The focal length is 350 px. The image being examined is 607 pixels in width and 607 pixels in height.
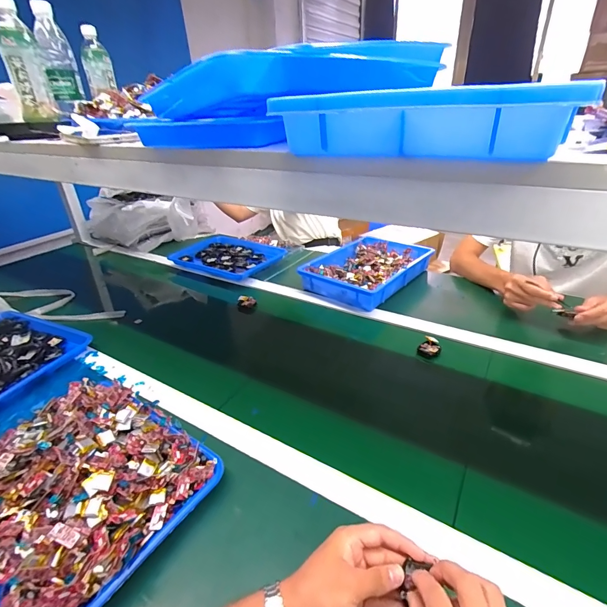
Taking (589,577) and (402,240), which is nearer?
(589,577)

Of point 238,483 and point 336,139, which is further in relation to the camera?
point 238,483

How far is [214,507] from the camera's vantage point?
46.2 centimetres

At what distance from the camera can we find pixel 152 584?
0.398 m

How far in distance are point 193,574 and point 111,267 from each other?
122.2 centimetres

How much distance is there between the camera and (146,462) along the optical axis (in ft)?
1.573

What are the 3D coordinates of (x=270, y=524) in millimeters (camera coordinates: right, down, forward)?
(-41, 277, 456)

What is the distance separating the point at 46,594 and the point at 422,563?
0.364 meters

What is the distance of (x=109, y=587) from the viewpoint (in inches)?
14.73

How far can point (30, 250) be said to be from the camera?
5.662 feet

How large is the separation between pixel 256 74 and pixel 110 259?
1261 mm

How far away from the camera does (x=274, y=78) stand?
30.6cm

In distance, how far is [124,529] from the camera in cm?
40.8

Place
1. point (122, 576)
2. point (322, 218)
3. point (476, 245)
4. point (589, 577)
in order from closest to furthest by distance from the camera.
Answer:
point (122, 576) < point (589, 577) < point (476, 245) < point (322, 218)

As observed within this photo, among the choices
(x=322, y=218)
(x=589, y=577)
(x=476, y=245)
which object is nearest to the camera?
(x=589, y=577)

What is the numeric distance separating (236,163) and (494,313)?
0.752m

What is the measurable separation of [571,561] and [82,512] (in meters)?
0.590

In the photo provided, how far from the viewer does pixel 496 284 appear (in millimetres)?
874

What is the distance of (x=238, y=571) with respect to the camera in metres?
0.421

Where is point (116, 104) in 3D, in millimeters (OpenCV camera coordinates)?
(-305, -327, 576)

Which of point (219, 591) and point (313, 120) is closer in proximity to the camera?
point (313, 120)

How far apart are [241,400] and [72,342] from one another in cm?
41.2

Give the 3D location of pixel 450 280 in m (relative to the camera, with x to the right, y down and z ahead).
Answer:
(0.409, -0.065, 0.972)
